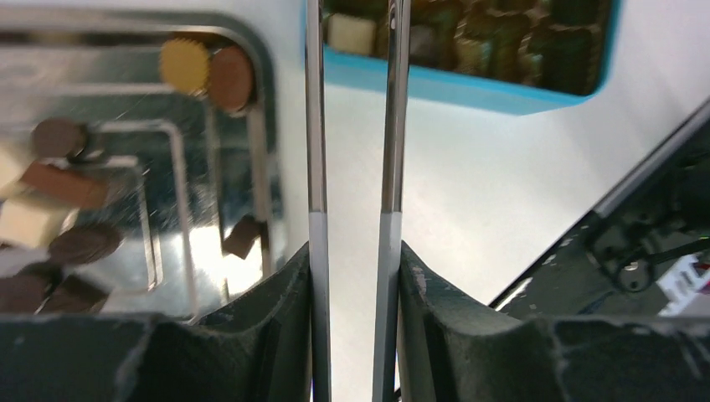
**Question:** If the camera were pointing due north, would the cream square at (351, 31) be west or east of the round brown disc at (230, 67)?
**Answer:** East

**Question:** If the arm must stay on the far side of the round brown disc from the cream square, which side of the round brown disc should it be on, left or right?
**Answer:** Left

